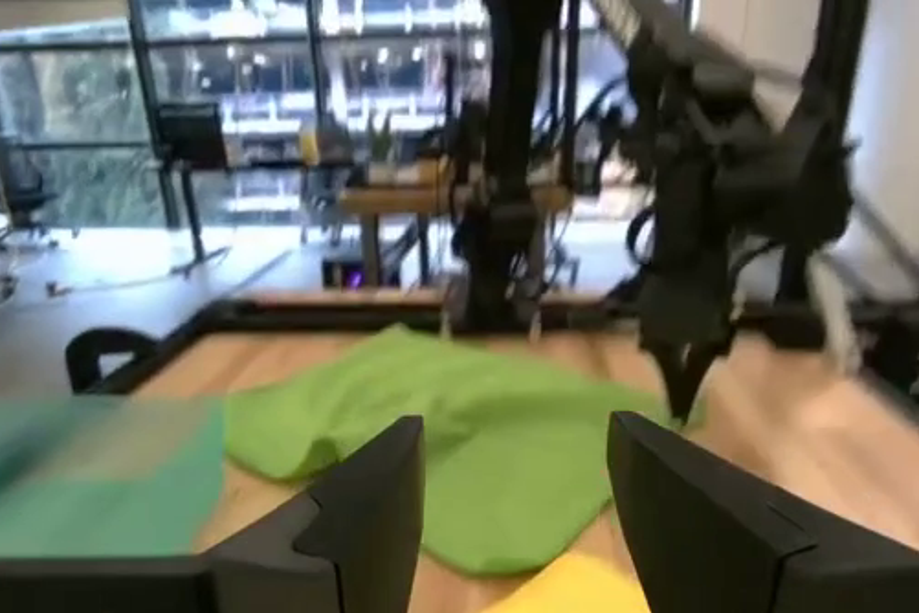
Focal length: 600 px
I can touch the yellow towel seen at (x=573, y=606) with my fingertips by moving 5.2 centimetres to the right, 19.1 centimetres down and 15.5 centimetres forward.
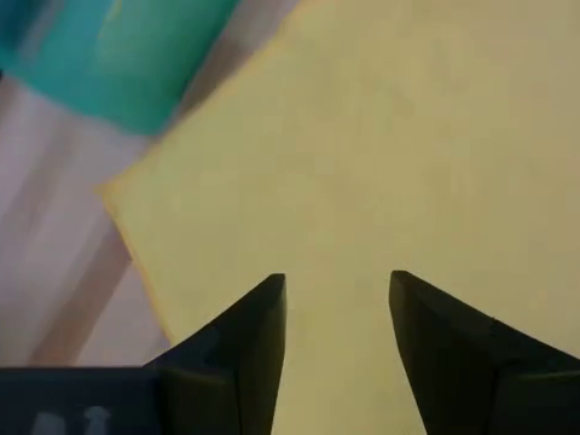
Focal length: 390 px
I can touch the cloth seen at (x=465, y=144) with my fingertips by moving 7.2 centimetres to the right, 2.5 centimetres up and 9.9 centimetres forward.
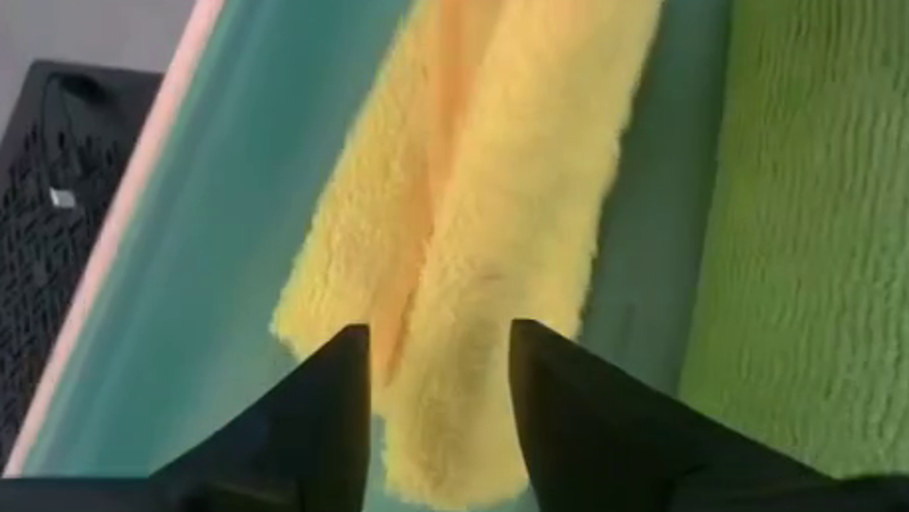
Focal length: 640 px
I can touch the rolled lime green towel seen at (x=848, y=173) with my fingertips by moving 7.8 centimetres to the right, 2.6 centimetres up and 1.9 centimetres forward.
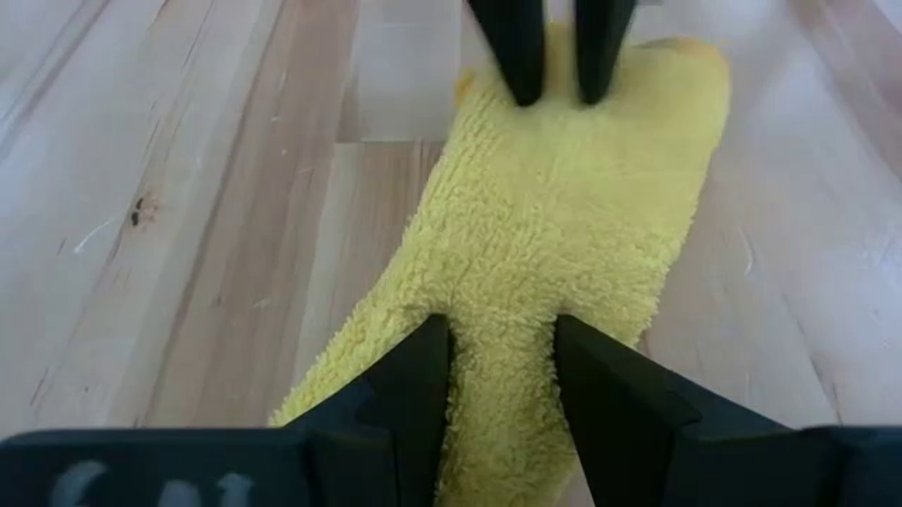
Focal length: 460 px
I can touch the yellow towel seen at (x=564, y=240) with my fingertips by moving 1.6 centimetres to the right, 2.2 centimetres up and 0.8 centimetres forward.
